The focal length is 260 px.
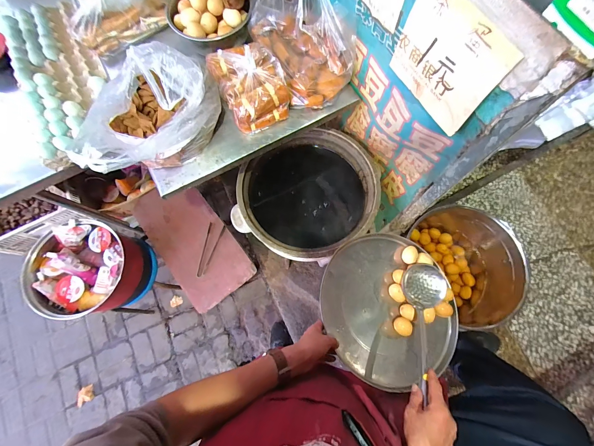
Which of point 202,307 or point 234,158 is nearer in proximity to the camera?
point 234,158

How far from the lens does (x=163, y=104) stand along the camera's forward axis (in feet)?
2.04

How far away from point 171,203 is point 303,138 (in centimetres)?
64.7

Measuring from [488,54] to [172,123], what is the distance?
591 millimetres

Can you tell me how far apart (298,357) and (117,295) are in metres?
0.77

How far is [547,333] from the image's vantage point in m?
1.04

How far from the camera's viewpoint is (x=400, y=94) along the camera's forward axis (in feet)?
1.93

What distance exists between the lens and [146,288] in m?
1.07

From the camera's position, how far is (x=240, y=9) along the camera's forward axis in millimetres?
707

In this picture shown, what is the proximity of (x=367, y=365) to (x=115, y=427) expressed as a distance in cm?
51.9

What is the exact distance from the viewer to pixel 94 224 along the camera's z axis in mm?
954

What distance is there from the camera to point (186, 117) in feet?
2.01

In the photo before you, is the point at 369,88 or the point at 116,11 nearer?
the point at 369,88

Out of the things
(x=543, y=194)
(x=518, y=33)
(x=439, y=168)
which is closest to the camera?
(x=518, y=33)

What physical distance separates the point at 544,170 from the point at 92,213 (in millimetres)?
2071

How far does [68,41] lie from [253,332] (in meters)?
1.42

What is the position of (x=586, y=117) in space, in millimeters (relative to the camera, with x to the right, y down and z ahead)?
(530, -193, 485)

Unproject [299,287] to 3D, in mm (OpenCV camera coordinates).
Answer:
(10, 314, 1294)

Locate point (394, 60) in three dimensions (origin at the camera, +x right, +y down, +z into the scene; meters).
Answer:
(0.201, -0.335, 0.547)

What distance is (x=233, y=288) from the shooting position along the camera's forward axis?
42.55 inches

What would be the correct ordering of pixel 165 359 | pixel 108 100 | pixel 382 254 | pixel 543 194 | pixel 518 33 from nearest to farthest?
1. pixel 518 33
2. pixel 108 100
3. pixel 382 254
4. pixel 543 194
5. pixel 165 359

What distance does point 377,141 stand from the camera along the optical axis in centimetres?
76.1

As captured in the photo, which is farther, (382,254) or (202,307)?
(202,307)
